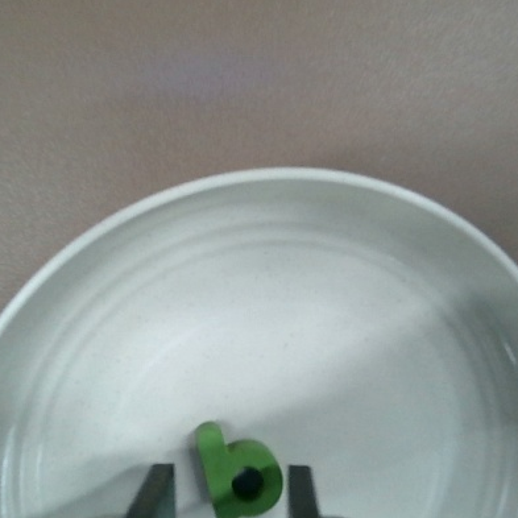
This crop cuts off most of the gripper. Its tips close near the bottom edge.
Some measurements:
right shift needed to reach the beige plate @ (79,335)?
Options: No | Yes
No

